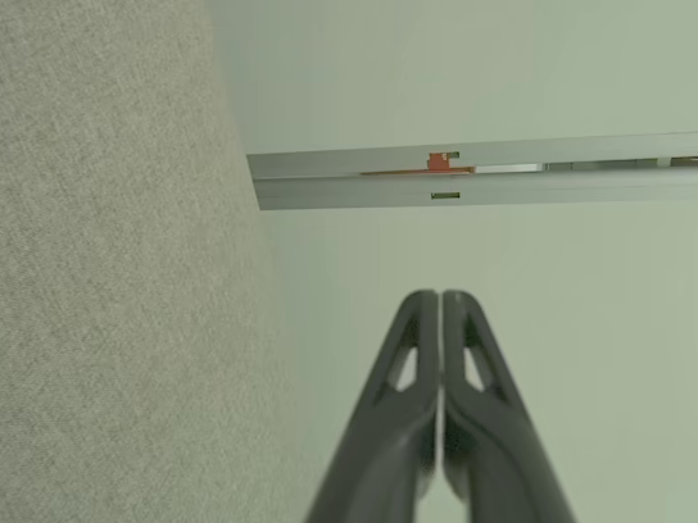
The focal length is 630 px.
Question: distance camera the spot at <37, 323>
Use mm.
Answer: Around 217 mm

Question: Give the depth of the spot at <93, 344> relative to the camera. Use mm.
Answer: Around 244 mm

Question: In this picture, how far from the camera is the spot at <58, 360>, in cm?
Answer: Around 22.5 cm

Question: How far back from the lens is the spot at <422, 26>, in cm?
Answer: Around 65.7 cm

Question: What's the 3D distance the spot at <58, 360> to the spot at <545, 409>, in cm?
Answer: Around 80.9 cm

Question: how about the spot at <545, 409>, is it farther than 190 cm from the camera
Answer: No

